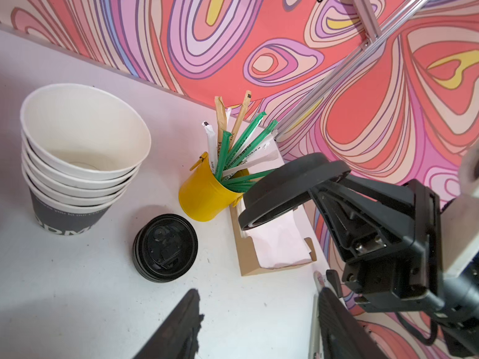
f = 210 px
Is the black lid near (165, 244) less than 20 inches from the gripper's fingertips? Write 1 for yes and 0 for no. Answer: 1
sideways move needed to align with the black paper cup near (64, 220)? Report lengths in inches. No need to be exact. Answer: The lateral move that lines the hand up with the black paper cup near (64, 220) is 8 inches to the left.
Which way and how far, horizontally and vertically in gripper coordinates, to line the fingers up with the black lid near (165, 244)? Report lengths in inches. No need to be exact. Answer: Aligning the claw with the black lid near (165, 244) in the gripper frame takes 6 inches to the left and 5 inches down.
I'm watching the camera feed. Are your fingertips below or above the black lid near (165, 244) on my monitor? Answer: In the frame, the fingertips are below the black lid near (165, 244).
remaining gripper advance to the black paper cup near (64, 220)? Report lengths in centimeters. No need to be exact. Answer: The black paper cup near (64, 220) lies ahead of the gripper tips, along the gripper axis, by 12 centimeters.
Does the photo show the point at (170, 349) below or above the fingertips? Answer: In the photo, the point at (170, 349) is below the fingertips.
